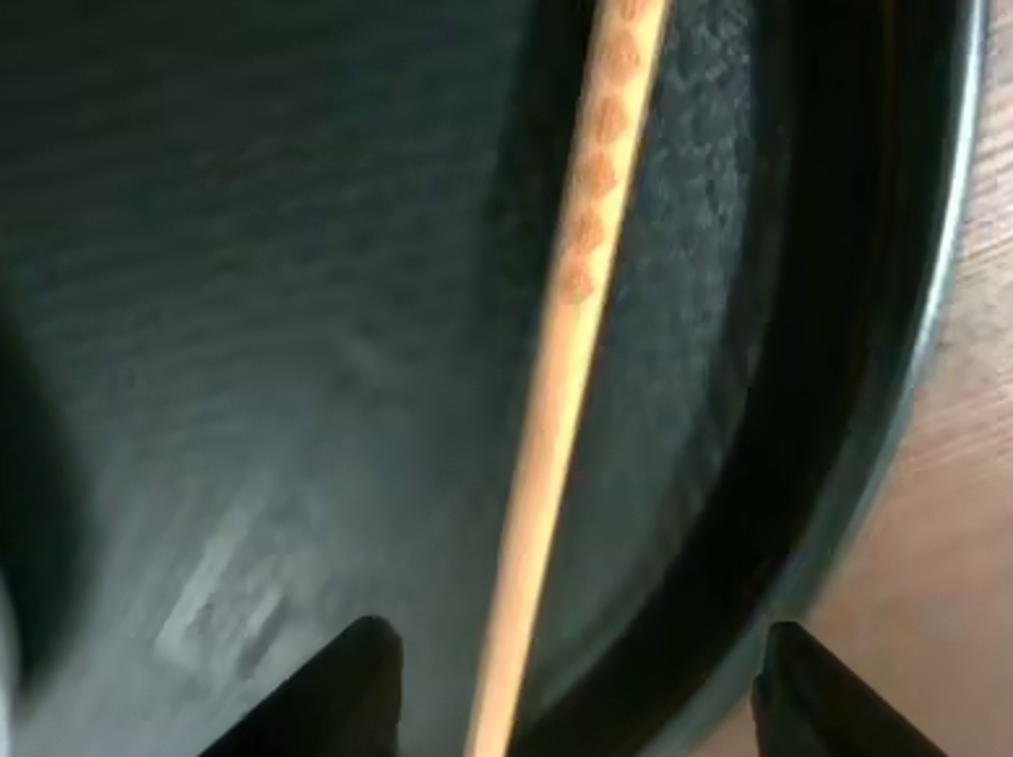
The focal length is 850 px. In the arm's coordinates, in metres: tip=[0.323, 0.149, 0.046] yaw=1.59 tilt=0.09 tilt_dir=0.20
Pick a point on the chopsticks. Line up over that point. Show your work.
Chopsticks: pixel (579, 279)
Spot straight below the gripper: (569, 415)
Gap right in the picture ≈ 0.000 m
Gap up in the picture ≈ 0.025 m
Picture right, in the arm's axes = (cos(yaw), sin(yaw)) = (cos(1.59), sin(1.59)) = (-0.019, 1.000)
Picture up, in the arm's axes = (-sin(yaw), cos(yaw)) = (-1.000, -0.019)
Move = gap right · picture right + gap up · picture up = 0.000 · (-0.019, 1.000) + 0.025 · (-1.000, -0.019) = (-0.025, 0.000) m
Target = tip + move = (0.323, 0.149) + (-0.025, 0.000) = (0.298, 0.149) m
Distance to move = √((-0.025)² + 0.000²) = 0.025 m
Lined up before moving (within 0.02 m)? 0.025 ≥ 0.02, so no
